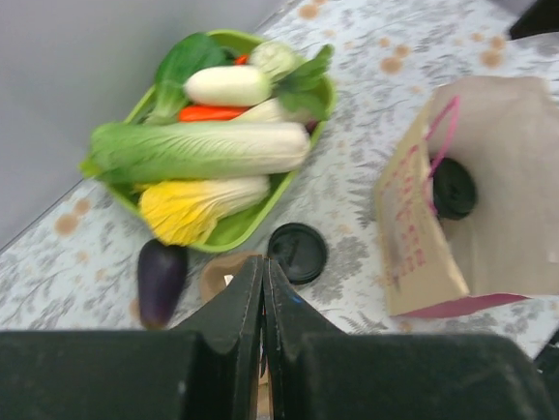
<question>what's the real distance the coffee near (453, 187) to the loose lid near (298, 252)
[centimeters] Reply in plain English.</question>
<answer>I get 23.2cm.</answer>
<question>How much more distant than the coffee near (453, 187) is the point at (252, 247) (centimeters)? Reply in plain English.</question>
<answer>It's 10.6cm farther away.</answer>
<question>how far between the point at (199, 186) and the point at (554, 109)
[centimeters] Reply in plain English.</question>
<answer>My estimate is 41.7cm.</answer>
